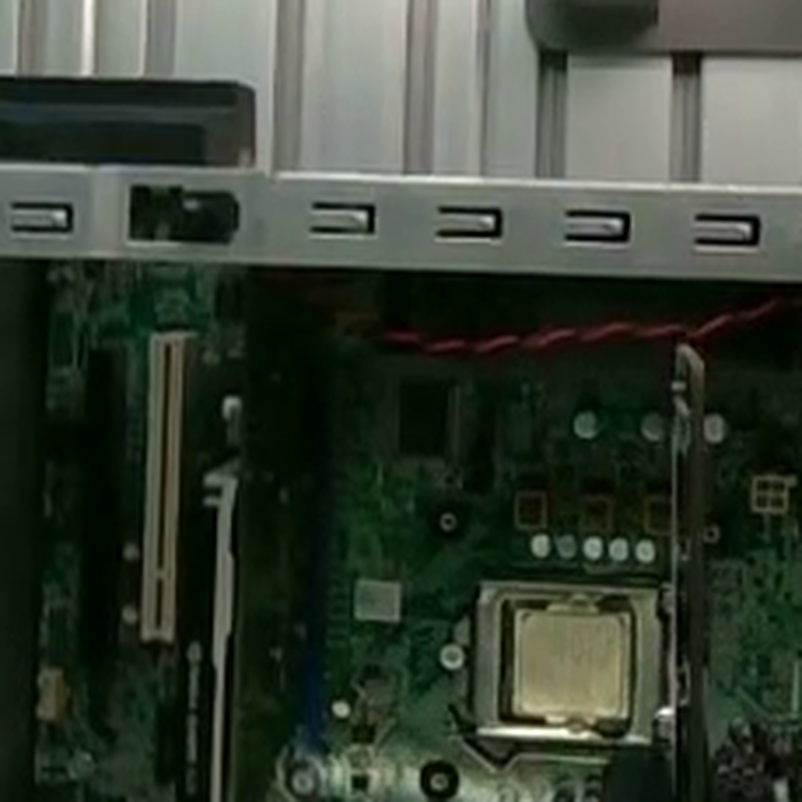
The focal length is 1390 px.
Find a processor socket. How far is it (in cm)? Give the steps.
Pixel: (569, 674)
Opposite edges: (567, 586), (567, 744)
Size in the image = 744 - 586 = 158 px
Physical size: about 4.5 cm
Distance = focal length * physical size / size in the image = 1390 * 4.5 / 158 = 39.6 cm
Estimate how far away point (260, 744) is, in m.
0.345
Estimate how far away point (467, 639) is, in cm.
39.2
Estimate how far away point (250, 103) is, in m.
0.283
